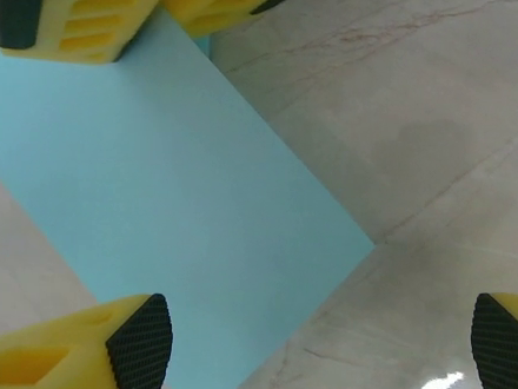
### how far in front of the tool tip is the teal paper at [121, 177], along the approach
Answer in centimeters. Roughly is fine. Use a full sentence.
Counting only the direction the gripper points, the teal paper at [121, 177] is ahead of the jaw tips by 4 cm.

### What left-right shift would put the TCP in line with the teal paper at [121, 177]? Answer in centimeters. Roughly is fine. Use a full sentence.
To line the gripper up with the teal paper at [121, 177], it needs to move 5 cm to the left.

